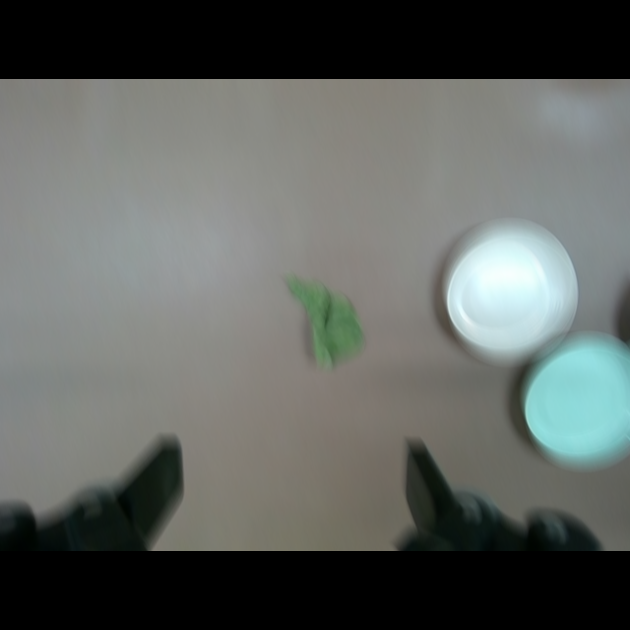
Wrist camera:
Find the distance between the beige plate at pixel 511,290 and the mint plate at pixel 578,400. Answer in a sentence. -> Going straight from the beige plate at pixel 511,290 to the mint plate at pixel 578,400 covers 21.2 cm.
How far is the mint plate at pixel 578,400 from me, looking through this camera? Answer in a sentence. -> The estimated depth of the mint plate at pixel 578,400 from the camera is 60.9 cm.
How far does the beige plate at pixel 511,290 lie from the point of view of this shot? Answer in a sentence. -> The depth of the beige plate at pixel 511,290 is 59.0 cm.
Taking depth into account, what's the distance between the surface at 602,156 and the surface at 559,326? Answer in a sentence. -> From the surface at 602,156 to the surface at 559,326 it is 26.8 cm.
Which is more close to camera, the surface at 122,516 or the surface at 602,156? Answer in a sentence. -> The surface at 122,516 and the surface at 602,156 differ in depth, and the closer of them is the surface at 122,516.
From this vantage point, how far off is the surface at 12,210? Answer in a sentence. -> The estimated depth of the surface at 12,210 from the camera is 58.2 cm.
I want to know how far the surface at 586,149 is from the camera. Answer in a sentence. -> The camera depth at the surface at 586,149 is 57.6 cm.
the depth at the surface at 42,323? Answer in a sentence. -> From where the picture was taken, the surface at 42,323 is about 59.9 cm away.
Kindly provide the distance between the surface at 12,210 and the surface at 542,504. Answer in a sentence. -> The real-world distance between the surface at 12,210 and the surface at 542,504 is approximately 97.1 cm.
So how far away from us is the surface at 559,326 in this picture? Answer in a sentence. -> The z-distance from the camera to the surface at 559,326 is 57.9 cm.
